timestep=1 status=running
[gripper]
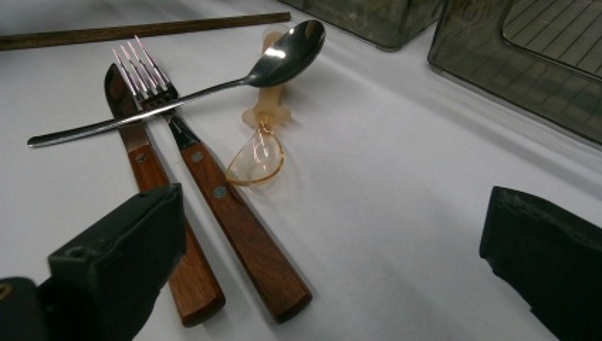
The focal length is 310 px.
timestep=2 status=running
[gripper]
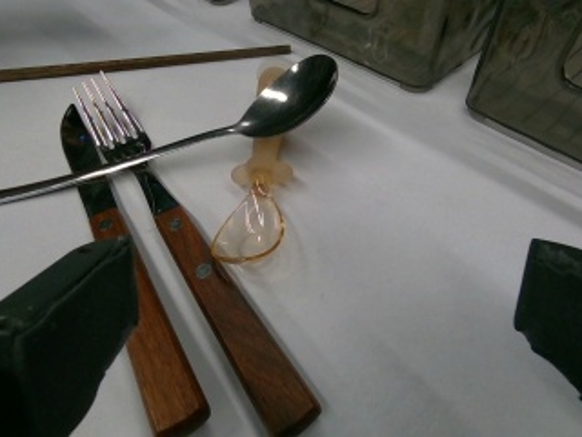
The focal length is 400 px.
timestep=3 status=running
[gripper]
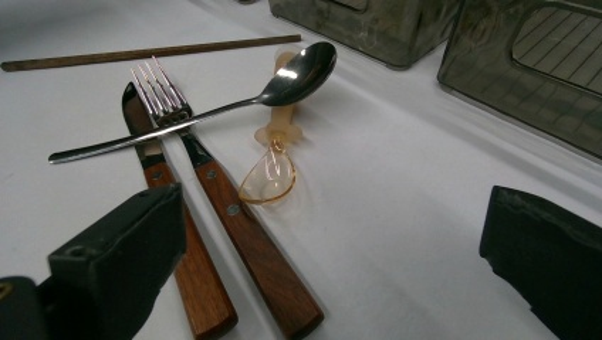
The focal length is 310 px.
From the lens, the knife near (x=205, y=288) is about 12.0 centimetres away.
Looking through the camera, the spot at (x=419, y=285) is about 12.3 centimetres away.
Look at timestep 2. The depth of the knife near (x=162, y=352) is 12.3 centimetres.
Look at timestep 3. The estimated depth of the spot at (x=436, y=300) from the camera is 11.8 centimetres.
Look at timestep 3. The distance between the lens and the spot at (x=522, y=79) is 15.9 centimetres.
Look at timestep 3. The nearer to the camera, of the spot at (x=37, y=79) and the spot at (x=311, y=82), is the spot at (x=311, y=82).
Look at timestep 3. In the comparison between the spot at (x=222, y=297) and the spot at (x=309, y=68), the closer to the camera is the spot at (x=222, y=297).
